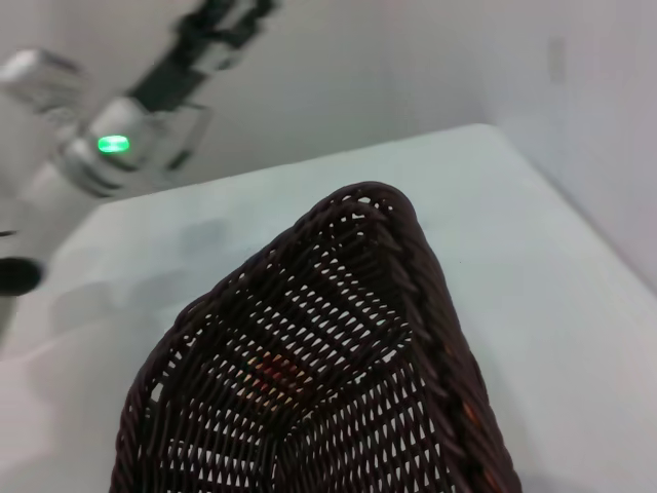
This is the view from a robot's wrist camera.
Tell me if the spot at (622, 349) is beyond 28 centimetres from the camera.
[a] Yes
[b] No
a
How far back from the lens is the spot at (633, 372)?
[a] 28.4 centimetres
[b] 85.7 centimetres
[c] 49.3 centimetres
c
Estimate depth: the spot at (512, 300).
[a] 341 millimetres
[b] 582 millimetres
b
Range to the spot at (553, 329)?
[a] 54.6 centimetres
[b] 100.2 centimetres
a
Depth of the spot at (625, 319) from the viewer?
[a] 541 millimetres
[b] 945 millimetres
a
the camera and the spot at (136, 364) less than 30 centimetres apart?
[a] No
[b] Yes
a
